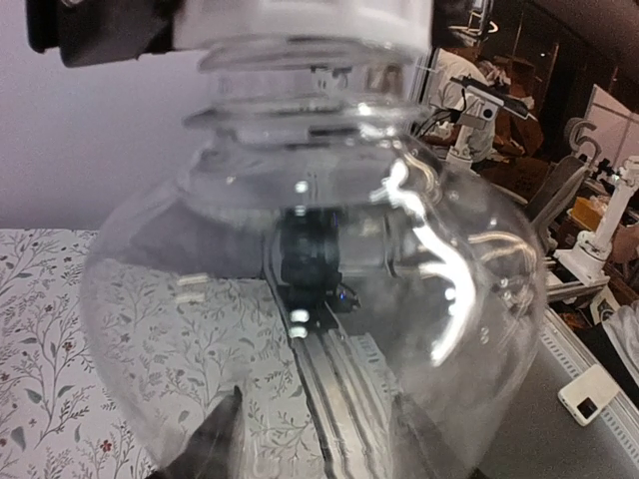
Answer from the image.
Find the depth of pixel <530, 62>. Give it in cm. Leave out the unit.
315.1
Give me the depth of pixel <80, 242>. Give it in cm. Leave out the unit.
55.0
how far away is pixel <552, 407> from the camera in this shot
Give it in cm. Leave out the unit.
39.9
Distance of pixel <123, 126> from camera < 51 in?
yes
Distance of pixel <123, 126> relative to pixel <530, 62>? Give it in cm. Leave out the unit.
432.2
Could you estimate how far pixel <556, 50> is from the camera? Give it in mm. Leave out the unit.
3088
